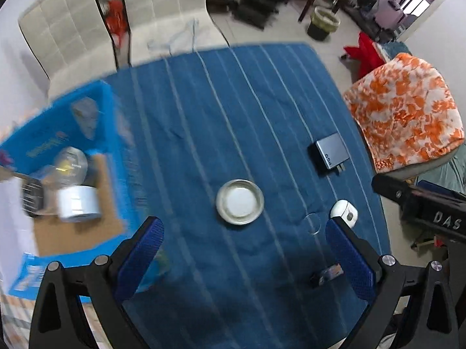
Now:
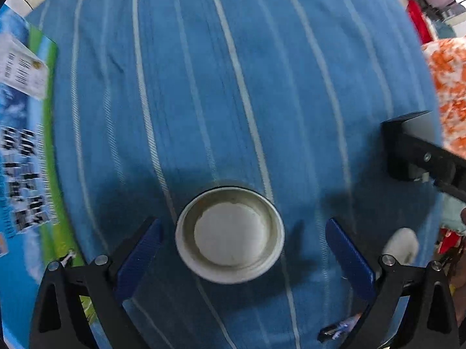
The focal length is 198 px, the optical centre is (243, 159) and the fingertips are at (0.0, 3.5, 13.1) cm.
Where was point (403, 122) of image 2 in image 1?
[316, 142]
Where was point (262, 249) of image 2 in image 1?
[254, 207]
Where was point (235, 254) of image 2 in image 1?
[243, 210]
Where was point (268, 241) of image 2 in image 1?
[256, 204]
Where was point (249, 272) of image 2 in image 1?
[251, 219]
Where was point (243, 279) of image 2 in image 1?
[247, 222]
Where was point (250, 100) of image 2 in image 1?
[240, 148]
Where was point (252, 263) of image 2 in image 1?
[250, 214]
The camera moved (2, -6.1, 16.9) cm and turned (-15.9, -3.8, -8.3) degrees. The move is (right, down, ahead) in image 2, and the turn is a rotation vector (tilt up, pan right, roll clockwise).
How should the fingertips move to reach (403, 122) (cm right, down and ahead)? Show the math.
Match in image 1: (316, 142)
Lens distortion: too large to triangulate
Depth by eye ≈ 11.6 cm
Right of the camera ≈ 12.6 cm
Down from the camera ≈ -2.9 cm
Offset = (right, down, depth) - fingertips = (12.6, -2.9, 11.6) - (0.0, 3.5, 13.1) = (12.6, -6.4, -1.5) cm
Between the fingers? no
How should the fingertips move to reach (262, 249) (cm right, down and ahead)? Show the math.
Match in image 1: (254, 207)
Lens distortion: small
Corrected for the turn = (254, 207) rotated by (15.9, 3.8, 8.3) degrees = (264, 153)
Shift in y = 153 - 249 = -96 px
Pixels from centre = 153 - 159 = -6 px
Depth = (focal length * move down - pixels from centre * move ahead) / shift = (198 * (-6.1) - (-6) * 16.9) / (-96) = (-1207.8 - (-101.4)) / (-96) = -1106.4 / (-96) = 11.5 cm
Right of the camera ≈ 1.2 cm
Down from the camera ≈ 5.7 cm
Offset = (right, down, depth) - fingertips = (1.2, 5.7, 11.5) - (0.0, 3.5, 13.1) = (1.2, 2.2, -1.6) cm
Between the fingers? maybe
